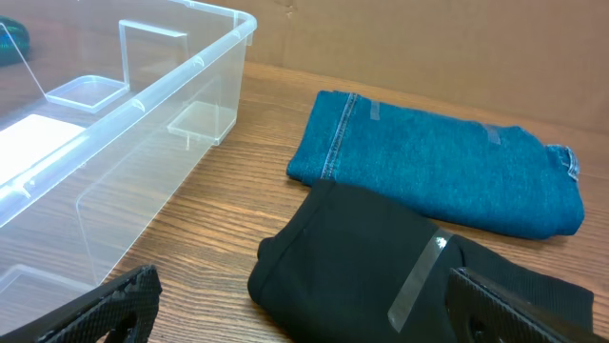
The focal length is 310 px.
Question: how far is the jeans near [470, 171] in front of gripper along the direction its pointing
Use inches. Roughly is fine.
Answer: 9 in

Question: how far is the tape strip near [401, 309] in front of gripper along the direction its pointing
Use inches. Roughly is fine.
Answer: 3 in

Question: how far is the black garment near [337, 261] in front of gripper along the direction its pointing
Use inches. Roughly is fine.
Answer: 4 in

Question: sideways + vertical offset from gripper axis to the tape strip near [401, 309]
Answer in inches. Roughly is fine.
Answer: Right 3 in / down 4 in

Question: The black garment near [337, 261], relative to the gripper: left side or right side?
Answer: Right

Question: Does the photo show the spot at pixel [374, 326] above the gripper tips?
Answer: No

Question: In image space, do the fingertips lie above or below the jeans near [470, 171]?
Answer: Below

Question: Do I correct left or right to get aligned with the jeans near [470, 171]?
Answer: Right

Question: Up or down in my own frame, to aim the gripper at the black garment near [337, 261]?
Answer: Down

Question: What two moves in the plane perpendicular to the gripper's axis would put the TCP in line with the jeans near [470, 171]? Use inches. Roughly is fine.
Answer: Right 7 in / down 3 in

